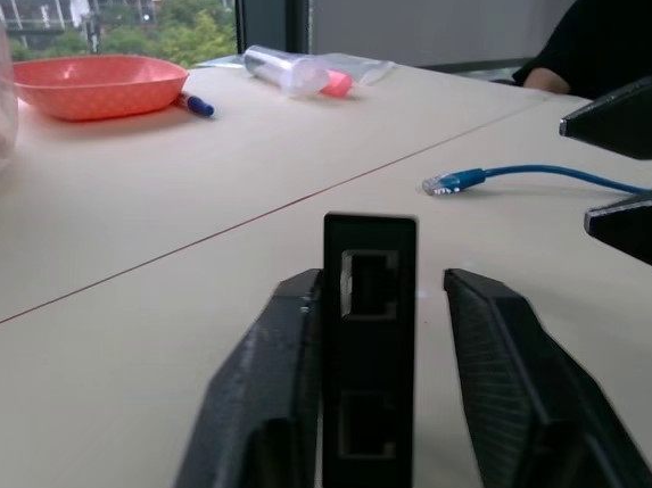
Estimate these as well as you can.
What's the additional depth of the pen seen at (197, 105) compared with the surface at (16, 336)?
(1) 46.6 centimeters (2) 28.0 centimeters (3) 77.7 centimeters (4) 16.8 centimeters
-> (2)
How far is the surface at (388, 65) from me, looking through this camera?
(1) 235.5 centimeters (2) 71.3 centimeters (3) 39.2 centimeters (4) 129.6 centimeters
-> (2)
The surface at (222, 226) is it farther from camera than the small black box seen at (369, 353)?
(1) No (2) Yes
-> (2)
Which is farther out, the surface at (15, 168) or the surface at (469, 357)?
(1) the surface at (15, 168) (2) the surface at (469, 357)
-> (1)
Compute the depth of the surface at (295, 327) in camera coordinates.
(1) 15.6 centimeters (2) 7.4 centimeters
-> (2)
